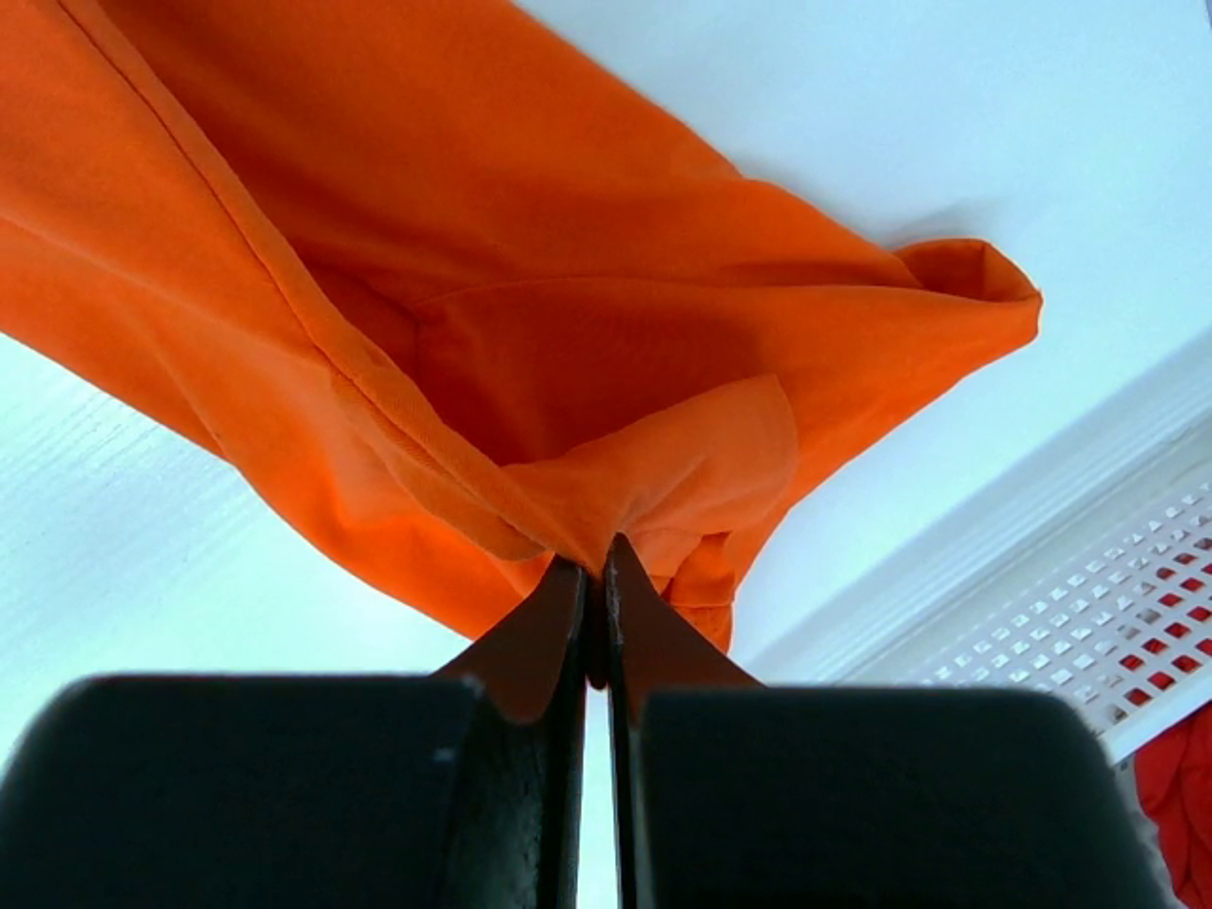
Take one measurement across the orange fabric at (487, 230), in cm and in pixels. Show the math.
Real size ≈ 18.2 cm
Endpoints: (326, 552), (577, 53)
Apparent size = √((577 - 326)² + (552 - 53)²) = 559 px
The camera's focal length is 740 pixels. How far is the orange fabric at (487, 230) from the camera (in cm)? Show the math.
Depth = focal length × real size / apparent size = 740 × 18.2 / 559 = 24.1 cm
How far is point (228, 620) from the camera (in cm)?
27.9
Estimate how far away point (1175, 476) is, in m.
0.350
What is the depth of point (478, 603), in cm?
27.7
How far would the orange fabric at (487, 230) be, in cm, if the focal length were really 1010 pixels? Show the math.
Depth = focal length × real size / apparent size = 1010 × 18.2 / 559 = 32.9 cm
